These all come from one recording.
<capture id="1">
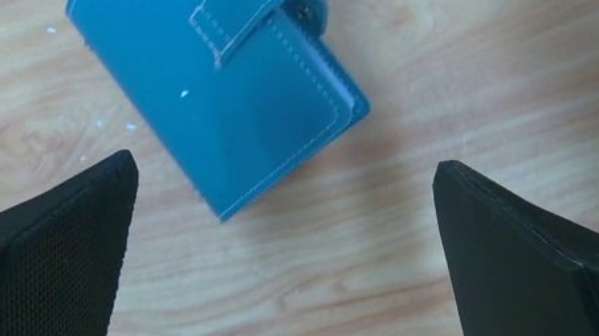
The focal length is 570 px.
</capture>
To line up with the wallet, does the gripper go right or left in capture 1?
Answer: left
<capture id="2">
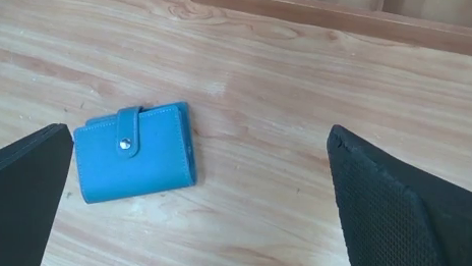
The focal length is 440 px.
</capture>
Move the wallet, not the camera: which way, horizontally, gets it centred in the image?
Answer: right
